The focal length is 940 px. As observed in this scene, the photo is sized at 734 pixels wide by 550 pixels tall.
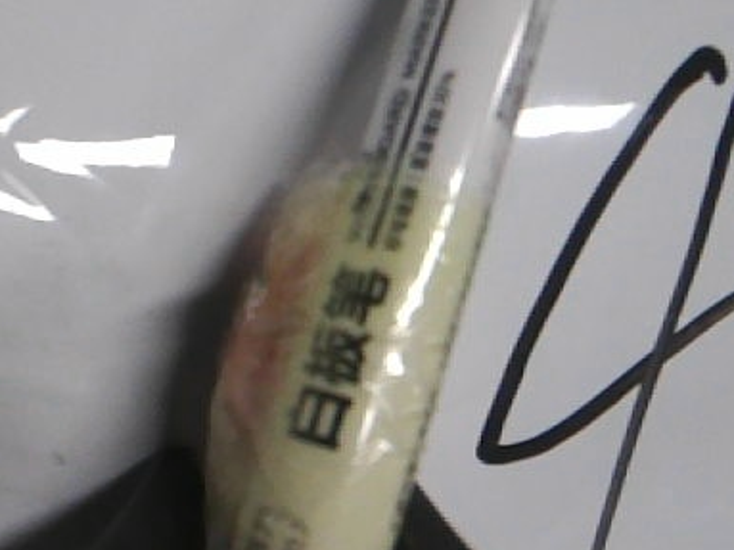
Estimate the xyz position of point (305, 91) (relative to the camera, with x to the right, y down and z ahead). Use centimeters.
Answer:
(-0.8, -2.3, 11.8)

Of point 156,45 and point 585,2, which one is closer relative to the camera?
point 156,45

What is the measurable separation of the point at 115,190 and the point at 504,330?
0.216ft

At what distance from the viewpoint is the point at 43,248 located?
0.107m

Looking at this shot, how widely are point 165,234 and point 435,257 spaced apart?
37mm

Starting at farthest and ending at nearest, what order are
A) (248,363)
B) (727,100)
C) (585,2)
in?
(727,100) > (585,2) > (248,363)

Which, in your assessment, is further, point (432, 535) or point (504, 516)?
point (504, 516)

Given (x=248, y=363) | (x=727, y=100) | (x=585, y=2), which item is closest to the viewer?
(x=248, y=363)

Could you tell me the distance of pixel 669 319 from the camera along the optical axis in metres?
0.165

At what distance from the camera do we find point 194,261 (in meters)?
0.117

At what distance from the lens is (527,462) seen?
0.158 metres

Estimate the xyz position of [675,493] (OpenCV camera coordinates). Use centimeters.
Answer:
(5.6, 4.0, 18.0)

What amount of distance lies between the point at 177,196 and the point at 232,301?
1.6 centimetres

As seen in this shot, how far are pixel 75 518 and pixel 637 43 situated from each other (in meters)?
0.103

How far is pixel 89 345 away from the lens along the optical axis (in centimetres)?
11.3

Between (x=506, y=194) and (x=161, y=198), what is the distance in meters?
0.053

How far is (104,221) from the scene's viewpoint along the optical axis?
0.110m

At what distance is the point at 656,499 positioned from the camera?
17.8 centimetres

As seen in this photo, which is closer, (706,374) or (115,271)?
(115,271)

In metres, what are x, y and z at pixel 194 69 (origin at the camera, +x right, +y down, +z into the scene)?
(-0.020, -0.024, 0.110)

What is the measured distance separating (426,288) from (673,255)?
3.18 inches

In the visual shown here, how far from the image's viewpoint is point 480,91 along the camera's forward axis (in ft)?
0.317

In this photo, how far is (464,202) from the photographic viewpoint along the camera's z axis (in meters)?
0.095
